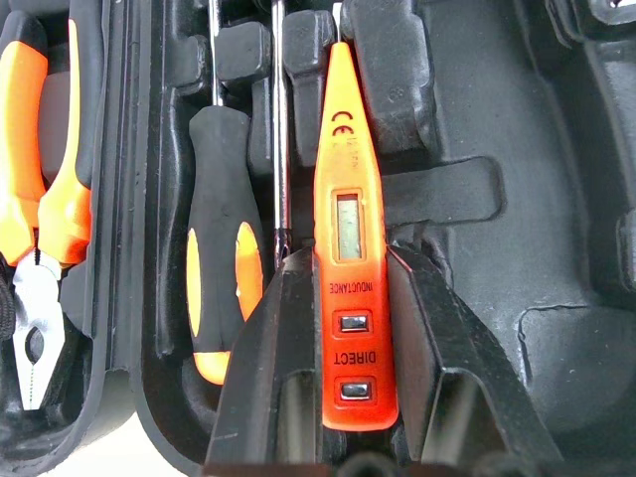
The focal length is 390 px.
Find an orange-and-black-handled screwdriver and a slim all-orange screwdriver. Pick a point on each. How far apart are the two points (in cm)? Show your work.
Orange-and-black-handled screwdriver: pixel (216, 258), depth: about 10.0 cm
Slim all-orange screwdriver: pixel (349, 247), depth: about 8.9 cm
Difference in the image plane: about 3.3 cm
Depth difference = 10.0 - 8.9 = 1.1 cm
Distance = sqrt(difference in the image plane^2 + depth difference^2) = sqrt(3.3^2 + 1.1^2) = 3.5 cm
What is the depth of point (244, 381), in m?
0.060
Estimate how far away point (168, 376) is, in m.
0.102
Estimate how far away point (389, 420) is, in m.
0.083
